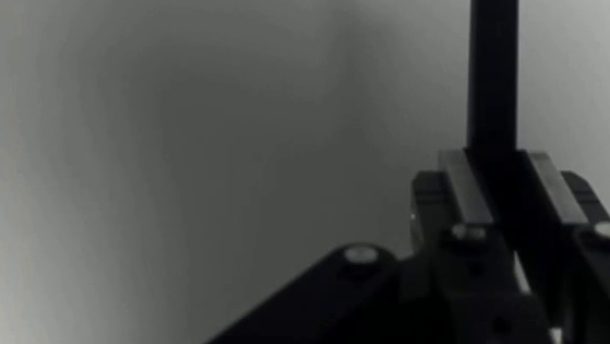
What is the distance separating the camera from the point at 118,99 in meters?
0.320

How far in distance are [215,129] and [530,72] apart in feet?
0.394

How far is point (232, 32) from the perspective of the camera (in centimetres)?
30.0

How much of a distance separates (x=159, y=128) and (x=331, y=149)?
0.229 feet

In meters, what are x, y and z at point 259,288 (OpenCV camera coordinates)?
(-0.017, 0.045, 0.315)

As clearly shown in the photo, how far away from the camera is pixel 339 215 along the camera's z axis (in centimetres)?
30.0

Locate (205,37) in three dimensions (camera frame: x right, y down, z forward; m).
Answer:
(-0.037, -0.051, 0.304)

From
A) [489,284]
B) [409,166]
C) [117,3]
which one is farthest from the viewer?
[117,3]

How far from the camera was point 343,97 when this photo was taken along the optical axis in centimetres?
29.1

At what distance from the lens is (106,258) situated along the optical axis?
0.334 meters

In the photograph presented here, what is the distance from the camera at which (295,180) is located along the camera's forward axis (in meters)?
0.303

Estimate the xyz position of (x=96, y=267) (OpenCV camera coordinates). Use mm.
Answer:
(-84, 38, 336)

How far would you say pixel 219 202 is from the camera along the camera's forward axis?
314 mm

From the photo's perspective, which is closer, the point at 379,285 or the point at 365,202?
the point at 379,285

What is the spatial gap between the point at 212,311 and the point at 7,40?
0.450 ft

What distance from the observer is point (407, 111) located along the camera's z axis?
0.285m

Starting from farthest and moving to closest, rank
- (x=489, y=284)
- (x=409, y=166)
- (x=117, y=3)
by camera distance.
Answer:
(x=117, y=3) > (x=409, y=166) > (x=489, y=284)

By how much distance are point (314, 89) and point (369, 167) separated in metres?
0.035

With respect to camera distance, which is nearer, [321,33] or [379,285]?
[379,285]

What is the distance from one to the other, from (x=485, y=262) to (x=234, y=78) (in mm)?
198

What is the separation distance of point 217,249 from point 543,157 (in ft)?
0.587

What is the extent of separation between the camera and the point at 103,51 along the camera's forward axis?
1.045 ft

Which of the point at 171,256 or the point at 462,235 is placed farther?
the point at 171,256
